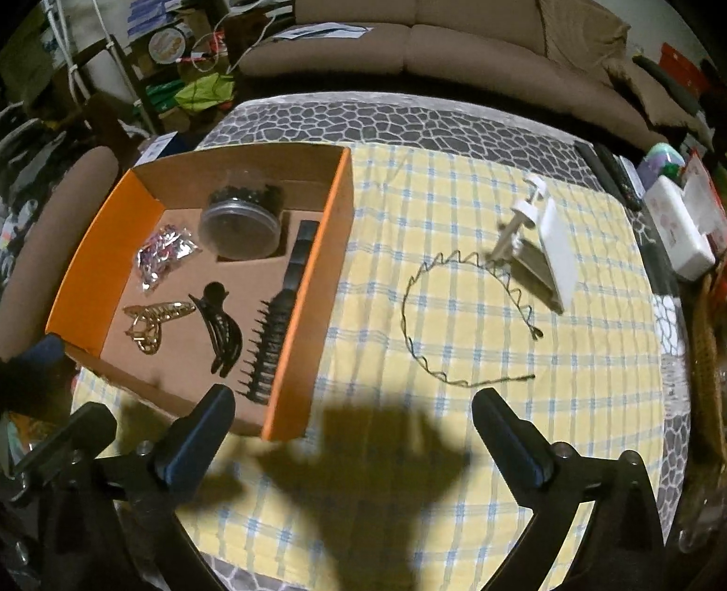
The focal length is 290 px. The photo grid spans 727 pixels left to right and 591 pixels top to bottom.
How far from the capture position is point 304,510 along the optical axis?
182 mm

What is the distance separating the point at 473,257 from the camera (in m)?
0.288

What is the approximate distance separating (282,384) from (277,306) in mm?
122

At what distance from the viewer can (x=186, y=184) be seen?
0.961 feet

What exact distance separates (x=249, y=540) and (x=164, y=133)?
5.033 feet

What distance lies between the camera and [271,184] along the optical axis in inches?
10.35

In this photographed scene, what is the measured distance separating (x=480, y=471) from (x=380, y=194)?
12.09 inches

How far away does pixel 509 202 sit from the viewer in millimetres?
323

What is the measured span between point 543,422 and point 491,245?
0.632 ft

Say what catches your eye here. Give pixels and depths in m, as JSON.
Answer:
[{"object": "wavy headband", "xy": [454, 320], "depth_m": 0.257}]

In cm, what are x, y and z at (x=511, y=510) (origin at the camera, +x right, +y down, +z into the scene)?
(13.1, 18.5, 17.4)

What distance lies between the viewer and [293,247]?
28.6 centimetres

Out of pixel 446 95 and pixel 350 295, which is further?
pixel 446 95

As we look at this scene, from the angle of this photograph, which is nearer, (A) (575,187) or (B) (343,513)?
(B) (343,513)

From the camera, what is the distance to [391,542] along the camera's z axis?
0.168 m

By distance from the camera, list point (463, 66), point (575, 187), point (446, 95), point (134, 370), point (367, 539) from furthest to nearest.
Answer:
point (446, 95) > point (463, 66) > point (575, 187) > point (134, 370) > point (367, 539)

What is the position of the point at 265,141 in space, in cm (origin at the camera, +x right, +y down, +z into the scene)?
(-15.5, -24.9, 39.8)

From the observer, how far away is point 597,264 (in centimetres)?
28.0
